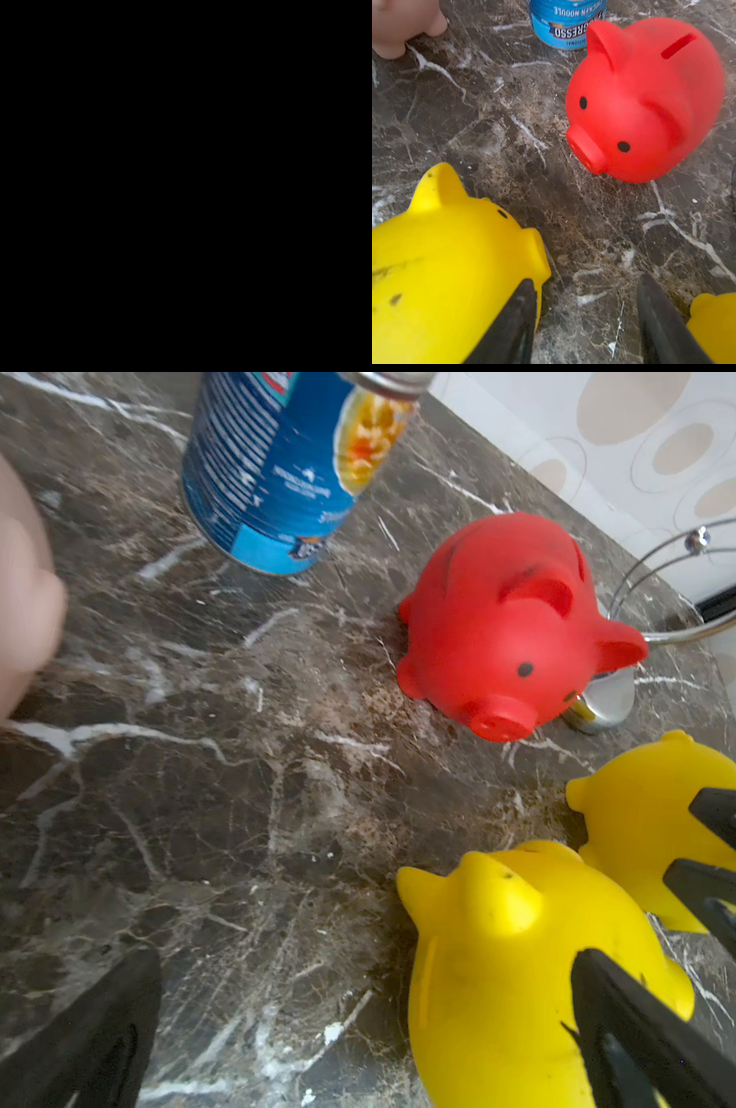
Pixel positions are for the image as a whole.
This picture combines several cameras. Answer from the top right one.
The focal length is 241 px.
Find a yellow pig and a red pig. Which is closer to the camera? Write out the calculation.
Yellow pig: at (410, 275), depth ~ 10.2 cm
Red pig: at (645, 100), depth ~ 13.1 cm
Compare the depths: 10.2 < 13.1
Answer: yellow pig
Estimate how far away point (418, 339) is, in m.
0.09
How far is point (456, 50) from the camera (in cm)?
25.5
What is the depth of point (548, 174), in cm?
21.7
